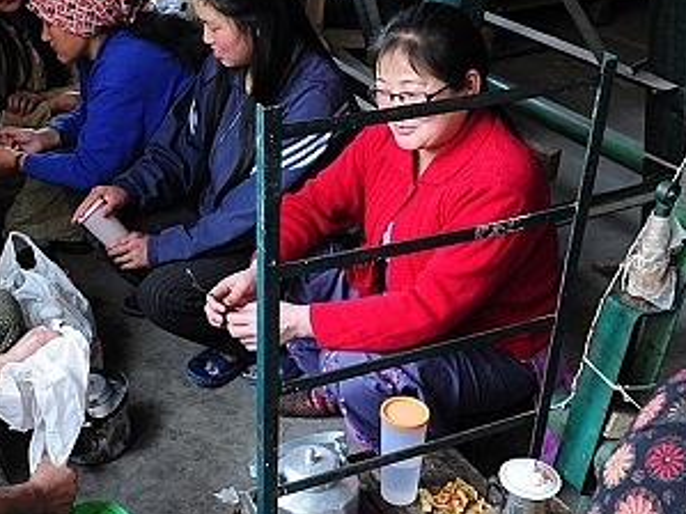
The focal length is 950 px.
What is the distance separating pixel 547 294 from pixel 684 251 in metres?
0.43

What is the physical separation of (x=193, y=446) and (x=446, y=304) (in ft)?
3.44

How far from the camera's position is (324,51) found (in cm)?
290

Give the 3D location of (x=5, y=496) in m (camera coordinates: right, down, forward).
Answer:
(-0.67, 0.48, 1.83)

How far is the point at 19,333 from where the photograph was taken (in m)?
2.63

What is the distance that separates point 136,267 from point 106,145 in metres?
0.49

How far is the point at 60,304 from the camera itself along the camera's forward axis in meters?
2.77

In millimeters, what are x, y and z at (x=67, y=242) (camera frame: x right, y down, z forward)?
(-1100, -59, 3684)

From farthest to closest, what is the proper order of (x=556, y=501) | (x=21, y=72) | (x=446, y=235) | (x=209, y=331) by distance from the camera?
1. (x=21, y=72)
2. (x=209, y=331)
3. (x=556, y=501)
4. (x=446, y=235)

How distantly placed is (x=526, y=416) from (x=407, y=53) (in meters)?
0.87

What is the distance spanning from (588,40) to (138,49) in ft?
4.98

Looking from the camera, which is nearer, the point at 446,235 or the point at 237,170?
the point at 446,235

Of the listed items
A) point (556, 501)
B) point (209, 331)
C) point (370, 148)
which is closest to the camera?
point (556, 501)

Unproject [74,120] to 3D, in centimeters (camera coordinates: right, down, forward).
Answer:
(-102, -52, 351)

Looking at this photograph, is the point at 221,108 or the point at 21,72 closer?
the point at 221,108

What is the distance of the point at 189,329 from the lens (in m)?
3.02

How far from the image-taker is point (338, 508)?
2.07 meters

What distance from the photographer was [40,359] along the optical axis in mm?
2238

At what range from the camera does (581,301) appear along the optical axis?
3703mm

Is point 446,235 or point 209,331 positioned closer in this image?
point 446,235

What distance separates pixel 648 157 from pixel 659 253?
63cm

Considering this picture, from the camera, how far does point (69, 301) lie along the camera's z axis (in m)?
2.84

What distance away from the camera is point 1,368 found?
227 centimetres
